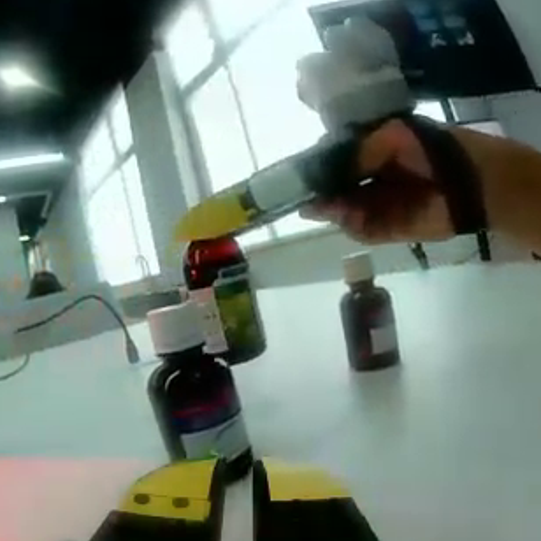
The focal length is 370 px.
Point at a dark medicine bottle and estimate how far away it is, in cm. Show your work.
Location: (216, 267)
Endpoints: (208, 239), (238, 362)
Apparent size = √((238 - 208)² + (362 - 239)²) = 127 px
Real size ≈ 8.8 cm
Depth = focal length × real size / apparent size = 370 × 8.8 / 127 = 25.6 cm
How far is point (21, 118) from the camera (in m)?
2.711
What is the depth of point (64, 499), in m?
0.194
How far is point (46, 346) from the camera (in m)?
1.112
